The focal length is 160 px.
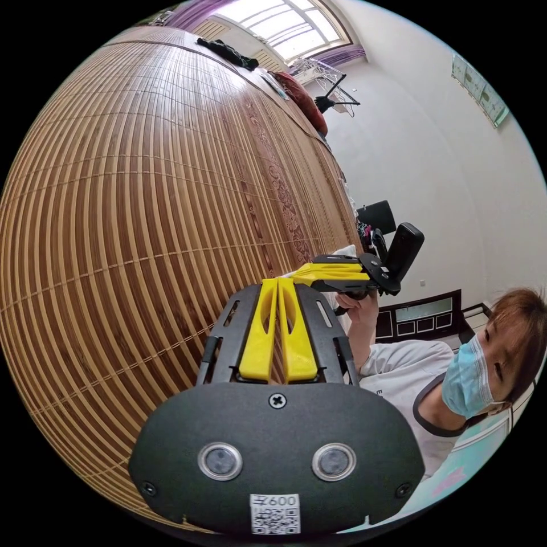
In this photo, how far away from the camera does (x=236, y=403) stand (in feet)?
0.149

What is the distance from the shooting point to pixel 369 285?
20.4 centimetres

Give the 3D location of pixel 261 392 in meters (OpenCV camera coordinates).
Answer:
(-0.006, 0.041, 0.050)

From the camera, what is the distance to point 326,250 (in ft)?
1.784

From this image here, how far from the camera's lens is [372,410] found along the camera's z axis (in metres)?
0.040

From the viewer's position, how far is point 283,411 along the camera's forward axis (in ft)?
0.143

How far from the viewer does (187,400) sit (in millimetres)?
43

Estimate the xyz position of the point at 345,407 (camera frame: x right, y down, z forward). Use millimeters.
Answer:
(25, 46, 43)

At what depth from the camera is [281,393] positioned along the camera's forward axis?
0.162 feet

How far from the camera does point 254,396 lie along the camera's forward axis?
0.157ft

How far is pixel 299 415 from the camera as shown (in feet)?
0.138

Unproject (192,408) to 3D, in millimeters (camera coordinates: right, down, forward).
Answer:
(-30, 46, 41)
